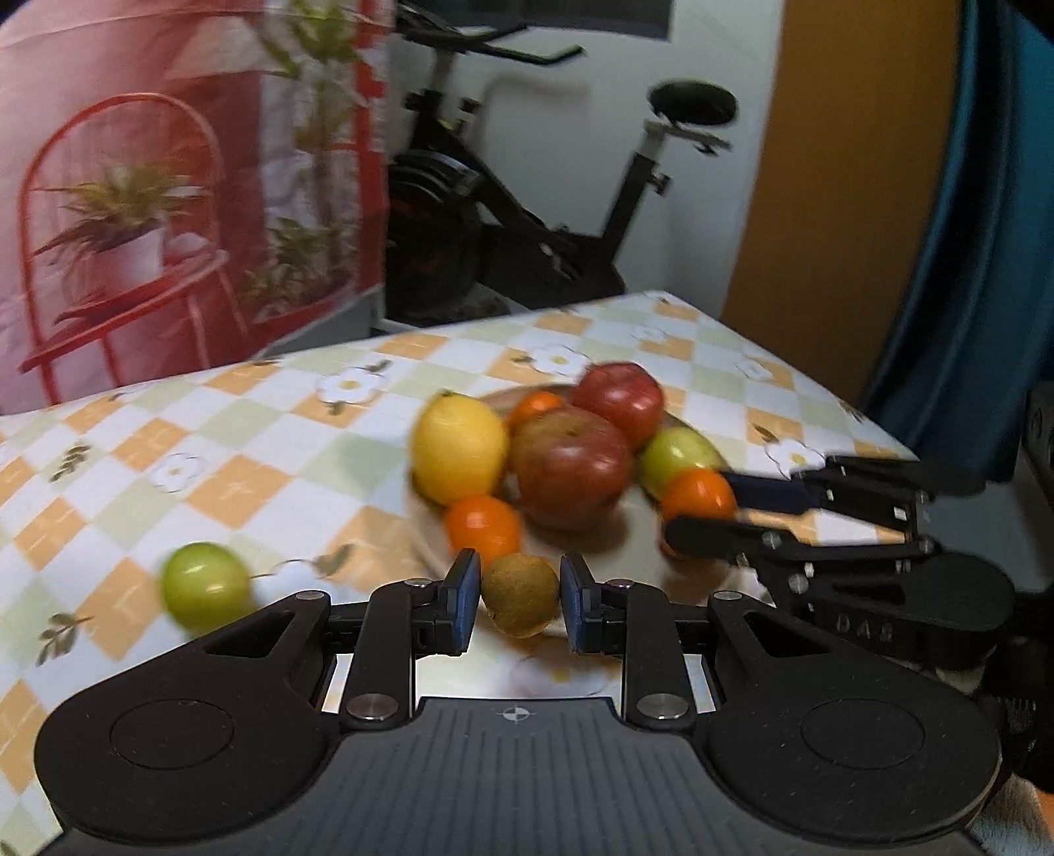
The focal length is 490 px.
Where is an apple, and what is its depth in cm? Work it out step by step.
Position in the image: (572, 461)
Endpoints: (557, 409), (588, 528)
Apparent size = sqrt((588 - 557)^2 + (528 - 409)^2) = 123 px
True size ≈ 6.3 cm
Distance from the camera = focal length * true size / apparent size = 490 * 6.3 / 123 = 25.1 cm
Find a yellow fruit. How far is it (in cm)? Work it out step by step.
Position in the image: (459, 444)
Endpoints: (448, 504), (468, 397)
Apparent size = sqrt((468 - 448)^2 + (504 - 397)^2) = 109 px
True size ≈ 5.6 cm
Distance from the camera = focal length * true size / apparent size = 490 * 5.6 / 109 = 25.2 cm
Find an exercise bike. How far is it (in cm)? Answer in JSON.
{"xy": [441, 241], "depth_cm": 123.6}
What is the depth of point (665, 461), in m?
0.270
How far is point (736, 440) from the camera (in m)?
0.354
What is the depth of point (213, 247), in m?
0.730
